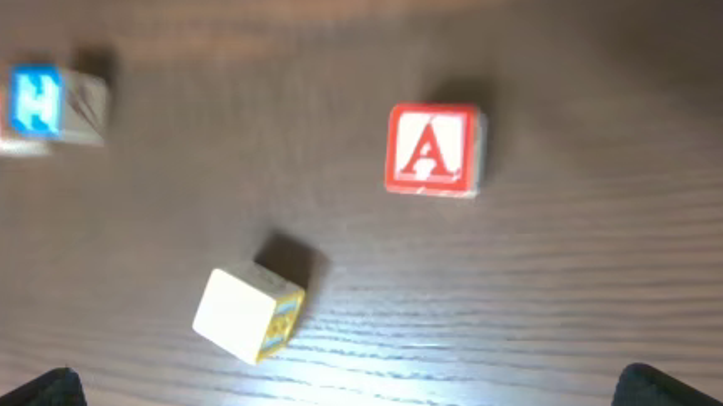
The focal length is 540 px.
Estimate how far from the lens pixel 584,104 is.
roughly 20.3 cm

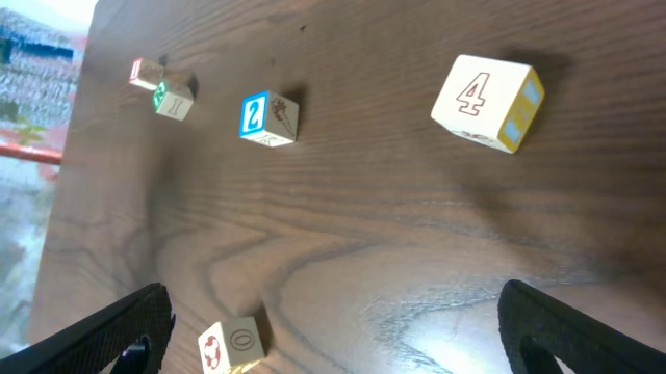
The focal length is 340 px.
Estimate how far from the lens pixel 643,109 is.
roughly 12.5 cm

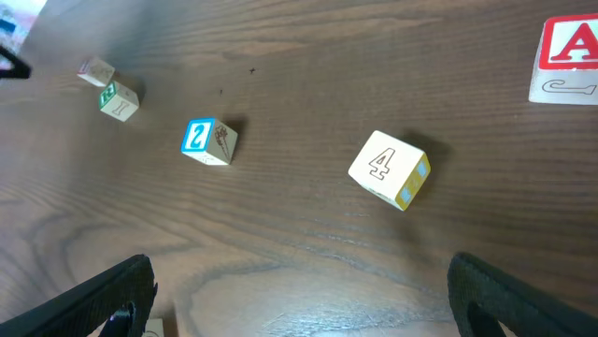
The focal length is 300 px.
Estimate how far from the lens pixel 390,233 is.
roughly 17.7 cm

